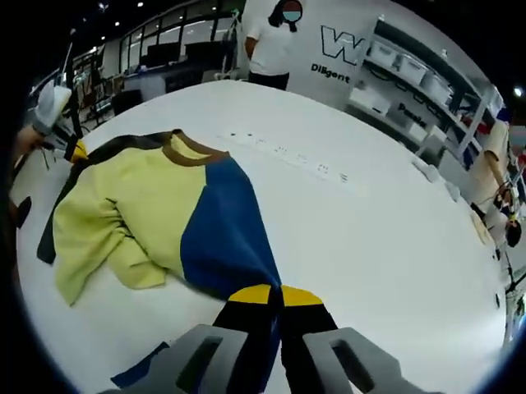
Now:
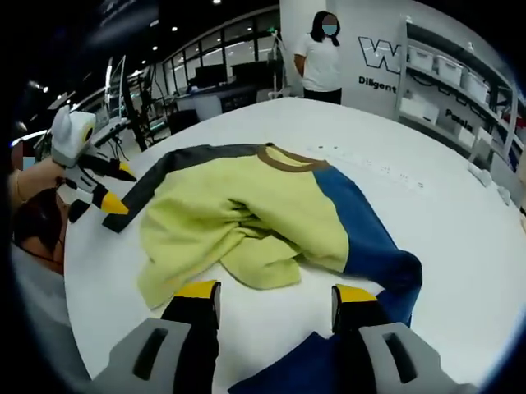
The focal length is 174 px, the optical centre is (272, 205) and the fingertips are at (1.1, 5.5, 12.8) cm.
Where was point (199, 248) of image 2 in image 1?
[86, 248]
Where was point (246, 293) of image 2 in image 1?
[123, 291]
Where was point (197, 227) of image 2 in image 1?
[88, 227]
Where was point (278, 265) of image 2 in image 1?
[143, 266]
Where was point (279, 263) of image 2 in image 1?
[144, 265]
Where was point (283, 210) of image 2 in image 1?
[147, 211]
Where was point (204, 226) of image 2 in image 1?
[91, 227]
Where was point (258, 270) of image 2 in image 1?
[127, 271]
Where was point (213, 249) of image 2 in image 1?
[99, 249]
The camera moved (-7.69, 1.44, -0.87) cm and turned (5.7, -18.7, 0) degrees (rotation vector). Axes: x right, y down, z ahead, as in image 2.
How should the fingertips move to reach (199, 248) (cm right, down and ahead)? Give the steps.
Same point in image 1: (86, 248)
Lens distortion: too large to triangulate
Depth by eye: about 14.9 cm
Right of the camera: about -6.8 cm
Down from the camera: about 4.0 cm
Offset = (right, down, depth) - fingertips = (-6.8, 4.0, 14.9) - (1.1, 5.5, 12.8) = (-7.9, -1.5, 2.1) cm
Is that point where the fingertips would close? no
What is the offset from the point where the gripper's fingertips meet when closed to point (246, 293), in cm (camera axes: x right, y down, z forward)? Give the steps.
Same point in image 1: (123, 291)
Lens distortion: too large to triangulate
Depth by eye: about 14.2 cm
Right of the camera: about -2.4 cm
Down from the camera: about 7.9 cm
Offset = (right, down, depth) - fingertips = (-2.4, 7.9, 14.2) - (1.1, 5.5, 12.8) = (-3.5, 2.4, 1.4) cm
Is that point where the fingertips would close? no
